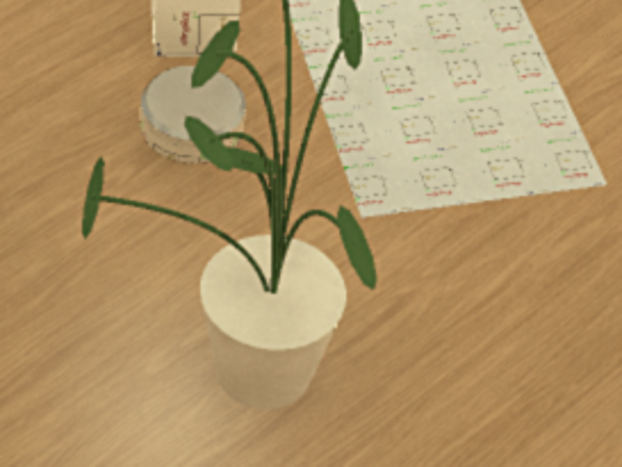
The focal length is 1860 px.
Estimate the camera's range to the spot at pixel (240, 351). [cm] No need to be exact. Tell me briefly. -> It's about 129 centimetres away.
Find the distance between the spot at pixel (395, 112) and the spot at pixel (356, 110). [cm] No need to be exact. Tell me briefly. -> Just about 3 centimetres.
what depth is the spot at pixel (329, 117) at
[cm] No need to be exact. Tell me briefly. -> Maybe 155 centimetres.
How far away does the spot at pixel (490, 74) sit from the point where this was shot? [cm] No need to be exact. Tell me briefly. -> It's roughly 160 centimetres from the lens.
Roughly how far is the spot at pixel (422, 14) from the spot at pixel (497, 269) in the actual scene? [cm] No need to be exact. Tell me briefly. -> About 29 centimetres apart.
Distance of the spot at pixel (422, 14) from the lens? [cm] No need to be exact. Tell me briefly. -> I'd say 164 centimetres.
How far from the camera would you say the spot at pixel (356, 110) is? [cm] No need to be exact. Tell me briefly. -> I'd estimate 156 centimetres.
